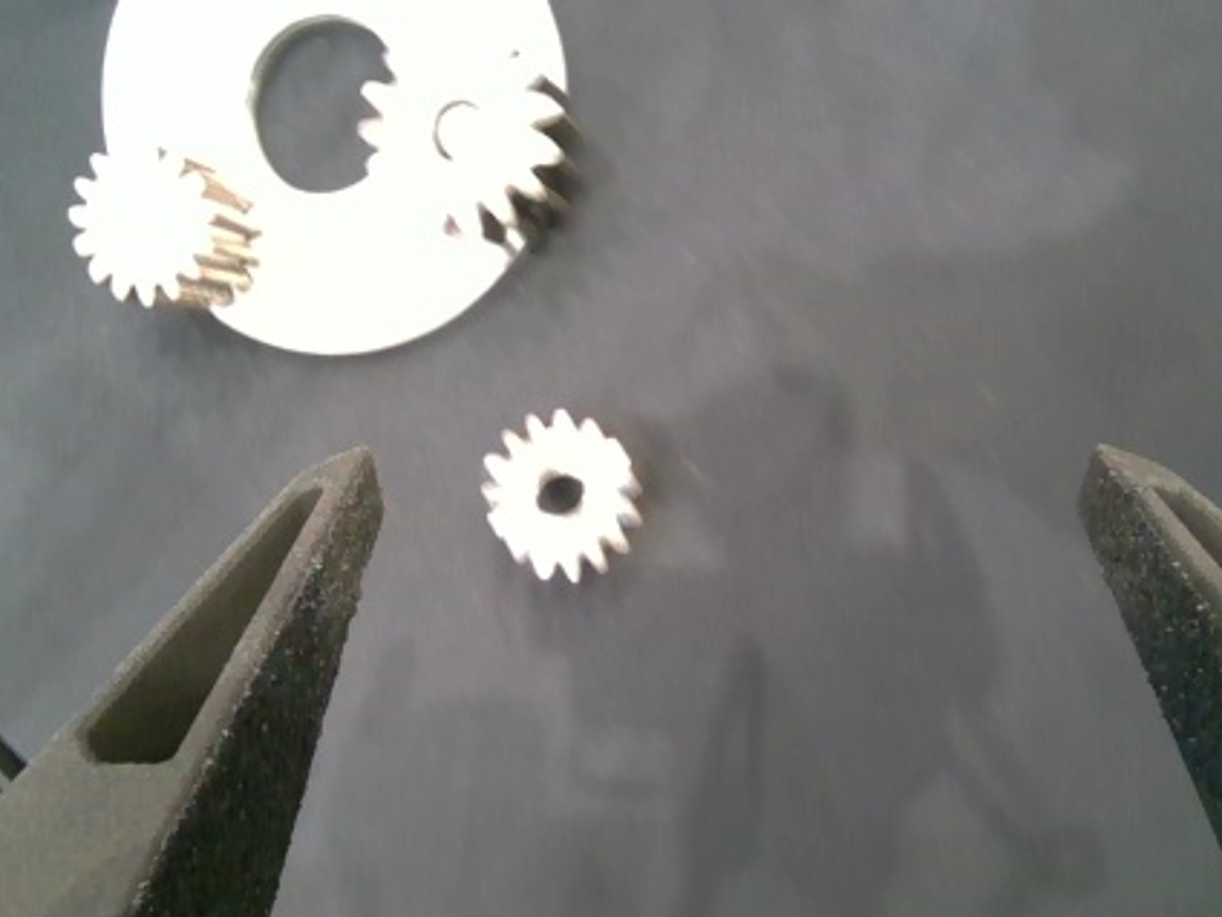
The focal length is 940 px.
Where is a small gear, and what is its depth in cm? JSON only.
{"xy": [563, 485], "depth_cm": 26.1}
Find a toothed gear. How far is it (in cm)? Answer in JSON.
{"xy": [468, 125], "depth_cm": 23.8}
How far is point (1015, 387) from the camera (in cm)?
25.5
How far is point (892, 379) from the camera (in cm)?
26.0
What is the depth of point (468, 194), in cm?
23.9
